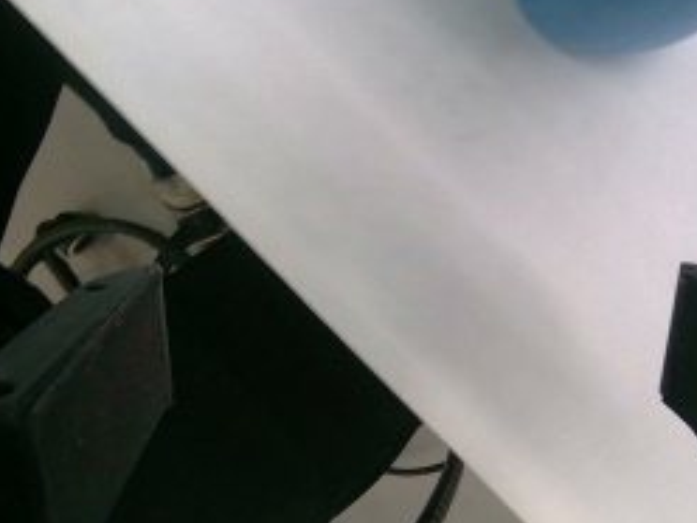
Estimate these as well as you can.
the spot at pixel (x=594, y=127) camera depth	15.3cm
range to the spot at pixel (x=245, y=170)	17.0cm
depth of the spot at pixel (x=327, y=276)	17.1cm
the spot at pixel (x=234, y=406) depth value	29.4cm
distance from camera to the spot at pixel (x=262, y=518)	29.4cm
further back: the spot at pixel (x=209, y=299) or the spot at pixel (x=245, y=144)	The spot at pixel (x=209, y=299)
